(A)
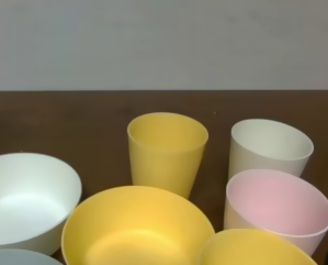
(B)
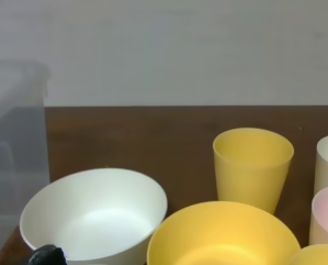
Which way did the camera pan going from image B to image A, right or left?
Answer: Right.
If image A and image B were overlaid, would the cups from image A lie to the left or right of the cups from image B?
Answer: Left.
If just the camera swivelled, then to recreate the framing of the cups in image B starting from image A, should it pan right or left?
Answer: Left.
